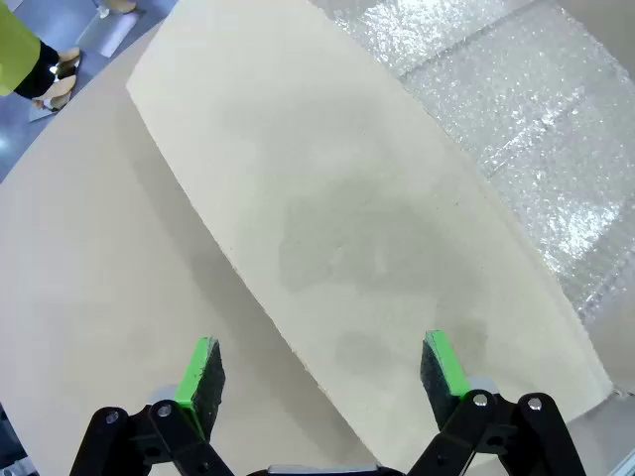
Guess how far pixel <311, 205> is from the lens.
Maybe 17.3cm.

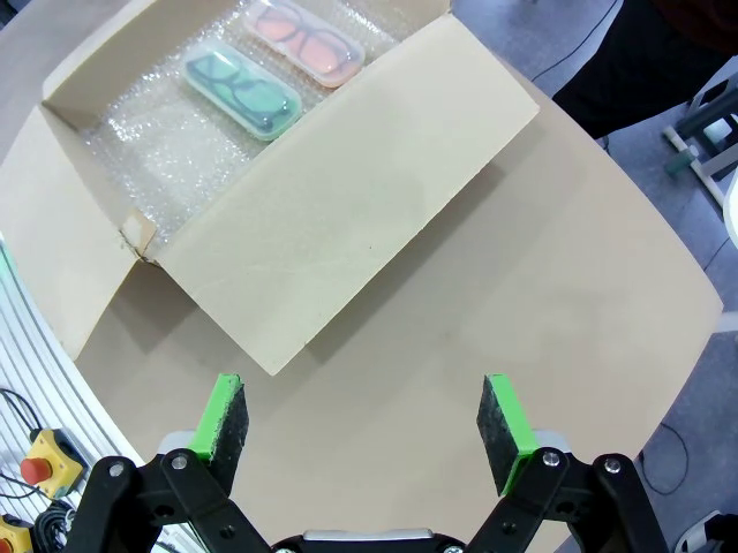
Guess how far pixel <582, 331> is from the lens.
Maybe 38.4cm.

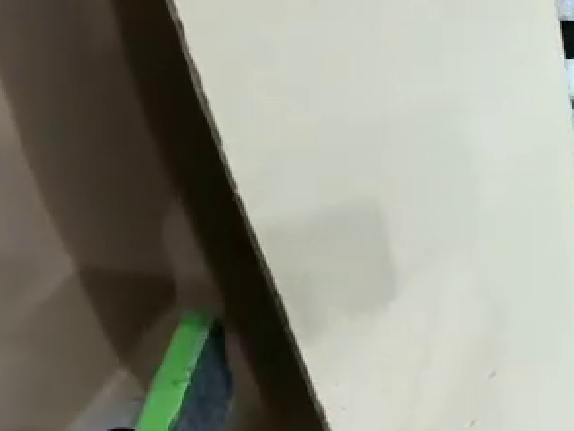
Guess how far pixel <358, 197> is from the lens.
Maybe 14.0cm.

